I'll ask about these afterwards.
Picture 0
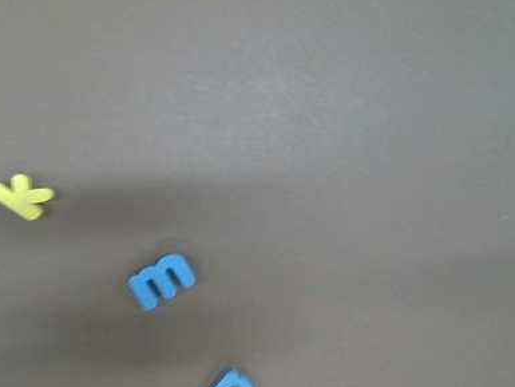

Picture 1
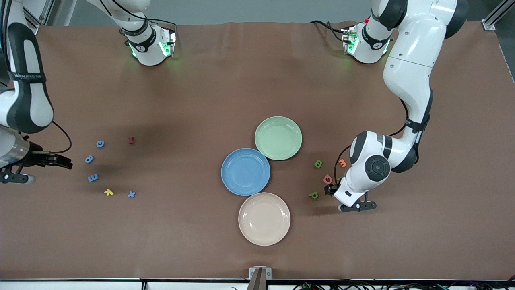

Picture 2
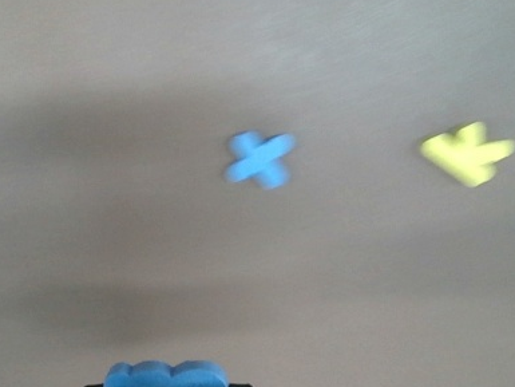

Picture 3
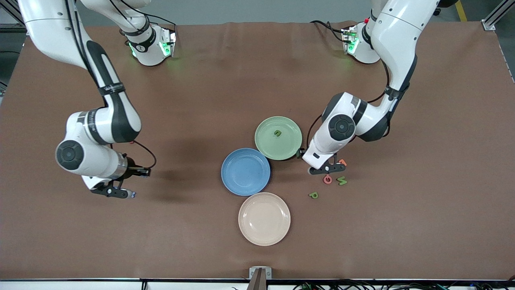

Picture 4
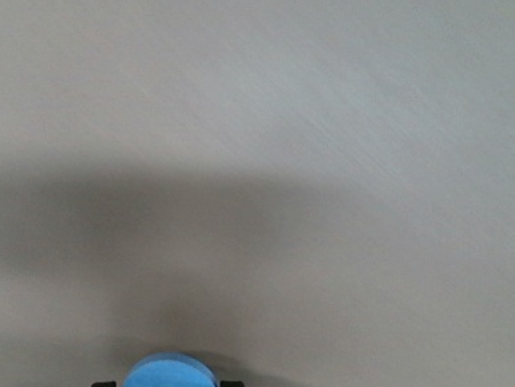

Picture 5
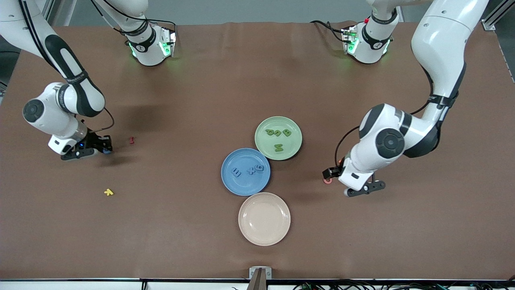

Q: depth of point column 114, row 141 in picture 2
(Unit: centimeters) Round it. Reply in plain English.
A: The depth of point column 114, row 141 in picture 2 is 24 centimetres.
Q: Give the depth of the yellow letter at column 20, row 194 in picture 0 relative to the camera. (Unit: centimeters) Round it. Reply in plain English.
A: The yellow letter at column 20, row 194 in picture 0 sits 30 centimetres from the camera.
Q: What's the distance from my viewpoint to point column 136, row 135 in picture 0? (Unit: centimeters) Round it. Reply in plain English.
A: The depth at point column 136, row 135 in picture 0 is 31 centimetres.
